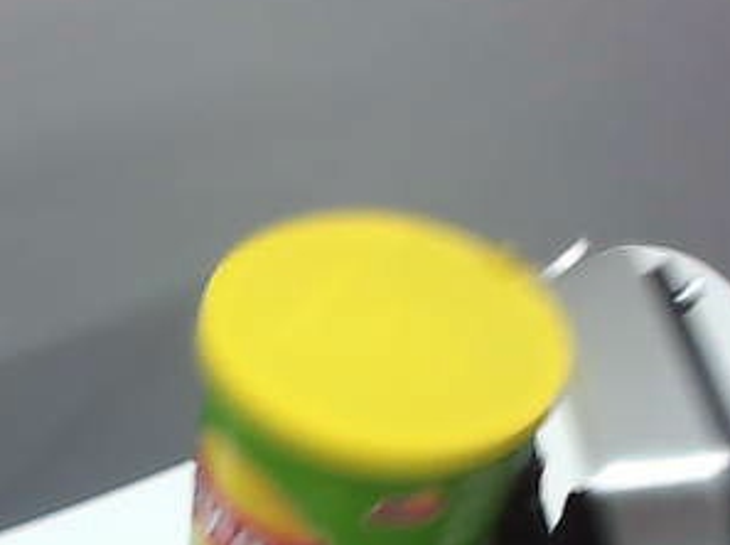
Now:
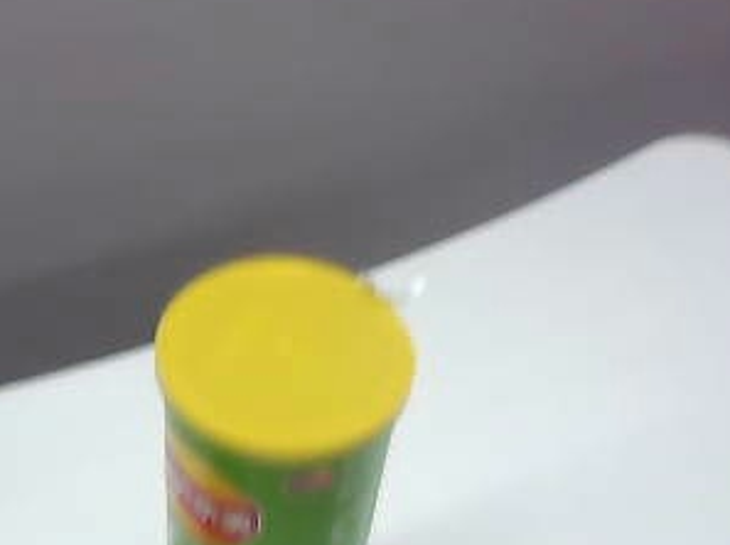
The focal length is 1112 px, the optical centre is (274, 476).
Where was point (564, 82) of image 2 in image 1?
[494, 157]
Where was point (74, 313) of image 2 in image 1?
[2, 406]
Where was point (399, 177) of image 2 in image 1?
hidden
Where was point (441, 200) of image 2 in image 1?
hidden
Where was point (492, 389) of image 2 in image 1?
hidden
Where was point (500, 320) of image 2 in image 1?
hidden
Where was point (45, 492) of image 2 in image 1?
out of view
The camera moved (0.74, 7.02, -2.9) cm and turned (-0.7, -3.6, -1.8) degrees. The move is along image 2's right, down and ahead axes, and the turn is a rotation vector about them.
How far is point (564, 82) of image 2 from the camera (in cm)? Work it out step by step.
Match in image 1: (494, 157)
Lens distortion: small
With the camera's turn undone = (494, 157) rotated by (0.7, 3.6, 1.8) degrees = (579, 146)
Disparity in y = 146 - 82 = 64 px
Pixels from centre = 146 - 476 = -330 px
Depth = (focal length * move down - pixels from centre * move ahead) / disparity = (1112 * 7.02 - (-330) * (-2.9)) / 64 = (7806.24 - 957) / 64 = 6849.24 / 64 = 107.0 cm
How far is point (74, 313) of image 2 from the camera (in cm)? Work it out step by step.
Match in image 1: (2, 406)
Lens distortion: small
With the camera's turn undone = (2, 406) rotated by (0.7, 3.6, 1.8) degrees = (77, 386)
Disparity in y = 386 - 313 = 73 px
Pixels from centre = 386 - 476 = -90 px
Depth = (focal length * move down - pixels from centre * move ahead) / disparity = (1112 * 7.02 - (-90) * (-2.9)) / 73 = (7806.24 - 261) / 73 = 7545.24 / 73 = 103.4 cm
